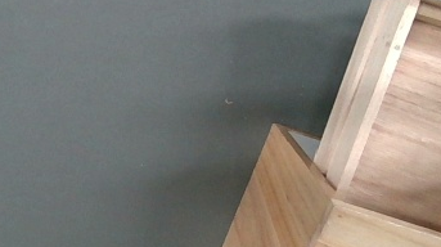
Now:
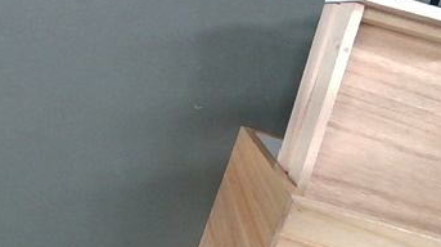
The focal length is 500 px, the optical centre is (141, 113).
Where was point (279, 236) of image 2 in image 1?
[316, 242]
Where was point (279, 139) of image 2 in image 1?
[316, 139]
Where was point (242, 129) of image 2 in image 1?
[274, 127]
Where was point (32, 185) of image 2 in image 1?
[54, 176]
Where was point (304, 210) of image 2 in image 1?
[344, 216]
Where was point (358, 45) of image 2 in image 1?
[408, 43]
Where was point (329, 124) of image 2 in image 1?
[373, 125]
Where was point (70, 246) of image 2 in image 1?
[90, 239]
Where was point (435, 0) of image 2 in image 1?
out of view
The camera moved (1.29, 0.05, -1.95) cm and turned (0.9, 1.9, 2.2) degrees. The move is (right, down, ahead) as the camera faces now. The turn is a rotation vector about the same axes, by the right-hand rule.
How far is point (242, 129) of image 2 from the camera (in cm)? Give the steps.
Same point in image 1: (274, 127)
Lens distortion: small
With the camera's turn undone = (274, 127) rotated by (-0.9, -1.9, -2.2) degrees = (257, 130)
Parallax in x = 257 - 242 = 15 px
Pixels from centre = 257 - 141 = 116 px
Depth = (focal length * move right - pixels from centre * move ahead) / parallax = (500 * 1.29 - 116 * (-1.95)) / 15 = (645 - (-226.2)) / 15 = 871.2 / 15 = 58.1 cm
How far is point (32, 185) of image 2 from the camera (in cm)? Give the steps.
Same point in image 1: (54, 176)
Lens distortion: small
With the camera's turn undone = (54, 176) rotated by (-0.9, -1.9, -2.2) degrees = (39, 188)
Parallax in x = 39 - 32 = 7 px, too small to triangulate
Depth ~ 60.2 cm
